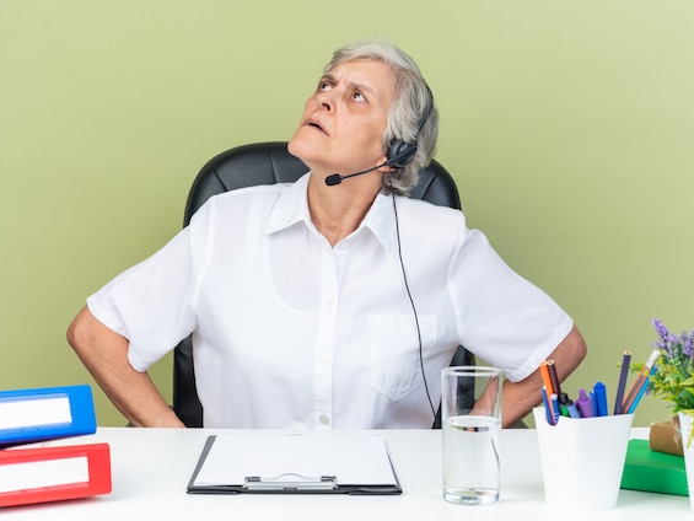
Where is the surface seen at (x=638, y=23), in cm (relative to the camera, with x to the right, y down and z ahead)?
(70, -57, 246)

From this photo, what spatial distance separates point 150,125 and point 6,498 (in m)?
1.49

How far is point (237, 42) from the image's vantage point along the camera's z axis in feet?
8.08

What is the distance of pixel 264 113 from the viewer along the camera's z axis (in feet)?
8.10

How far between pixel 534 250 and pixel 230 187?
0.82 meters

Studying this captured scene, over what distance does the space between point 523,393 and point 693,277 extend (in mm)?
741

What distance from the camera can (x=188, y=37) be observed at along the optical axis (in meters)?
2.45

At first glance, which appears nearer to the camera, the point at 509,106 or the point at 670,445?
the point at 670,445

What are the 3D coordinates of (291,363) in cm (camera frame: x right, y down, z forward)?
(-10, 19, 189)

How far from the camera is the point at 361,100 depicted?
2.01 metres

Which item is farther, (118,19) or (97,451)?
(118,19)

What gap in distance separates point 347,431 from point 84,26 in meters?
1.38

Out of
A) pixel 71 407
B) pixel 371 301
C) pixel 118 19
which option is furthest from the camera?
pixel 118 19

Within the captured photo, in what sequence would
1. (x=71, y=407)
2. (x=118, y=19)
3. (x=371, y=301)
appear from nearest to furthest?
1. (x=71, y=407)
2. (x=371, y=301)
3. (x=118, y=19)

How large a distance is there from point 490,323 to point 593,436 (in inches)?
35.4

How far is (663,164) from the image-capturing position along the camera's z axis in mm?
2483

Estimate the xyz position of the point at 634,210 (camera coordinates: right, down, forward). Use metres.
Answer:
(0.70, -0.12, 2.50)

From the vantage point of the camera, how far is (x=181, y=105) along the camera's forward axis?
246cm

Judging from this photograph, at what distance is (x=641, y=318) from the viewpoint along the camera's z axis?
251cm

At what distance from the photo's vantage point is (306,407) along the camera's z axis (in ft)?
6.28

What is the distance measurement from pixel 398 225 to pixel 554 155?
653 mm

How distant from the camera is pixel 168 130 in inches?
96.8

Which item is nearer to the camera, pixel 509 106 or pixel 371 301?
pixel 371 301
